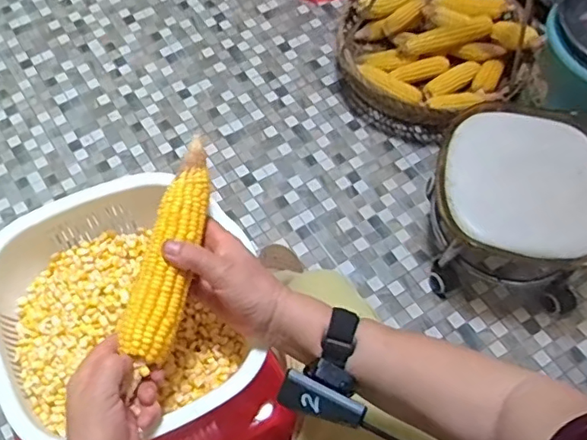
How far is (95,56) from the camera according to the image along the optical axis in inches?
55.68

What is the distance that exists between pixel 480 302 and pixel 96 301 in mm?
871

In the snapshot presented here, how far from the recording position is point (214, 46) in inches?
58.01

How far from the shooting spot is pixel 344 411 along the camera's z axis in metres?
0.447

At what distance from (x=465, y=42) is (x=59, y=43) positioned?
999 millimetres

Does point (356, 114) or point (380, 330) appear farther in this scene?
point (356, 114)

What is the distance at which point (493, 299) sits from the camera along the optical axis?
120.5cm

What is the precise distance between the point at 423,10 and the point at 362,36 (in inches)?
5.93

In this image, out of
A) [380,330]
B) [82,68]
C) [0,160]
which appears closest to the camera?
[380,330]

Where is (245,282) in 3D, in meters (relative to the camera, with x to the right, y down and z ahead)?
(-0.042, 0.055, 0.475)

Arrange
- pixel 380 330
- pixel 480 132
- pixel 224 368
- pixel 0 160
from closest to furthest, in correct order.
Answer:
pixel 380 330 → pixel 224 368 → pixel 480 132 → pixel 0 160

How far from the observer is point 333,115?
1.410 metres

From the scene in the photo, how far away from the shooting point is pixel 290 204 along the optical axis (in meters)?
1.275

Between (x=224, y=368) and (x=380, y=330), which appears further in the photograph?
(x=224, y=368)

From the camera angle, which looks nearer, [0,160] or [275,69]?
[0,160]

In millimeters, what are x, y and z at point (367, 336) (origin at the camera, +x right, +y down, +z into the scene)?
(59, 98, 467)

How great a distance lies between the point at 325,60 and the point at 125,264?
1.042m

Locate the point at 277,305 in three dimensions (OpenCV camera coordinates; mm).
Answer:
(-15, 75, 481)

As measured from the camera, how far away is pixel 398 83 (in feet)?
4.420

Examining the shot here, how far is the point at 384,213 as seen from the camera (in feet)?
4.218

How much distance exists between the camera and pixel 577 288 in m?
1.218

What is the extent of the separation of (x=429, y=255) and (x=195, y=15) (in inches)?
34.23

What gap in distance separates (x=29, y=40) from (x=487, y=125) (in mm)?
1113
